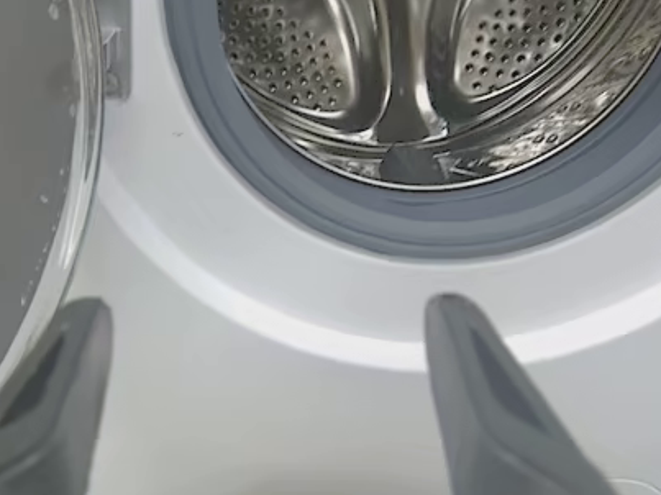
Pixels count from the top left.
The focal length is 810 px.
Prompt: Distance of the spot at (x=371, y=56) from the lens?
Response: Roughly 33.8 inches.

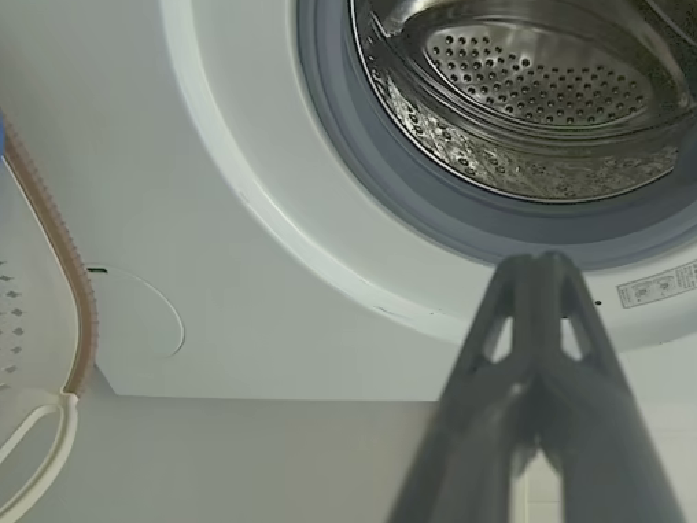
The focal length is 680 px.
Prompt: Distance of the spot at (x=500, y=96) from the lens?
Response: Roughly 32.3 inches.

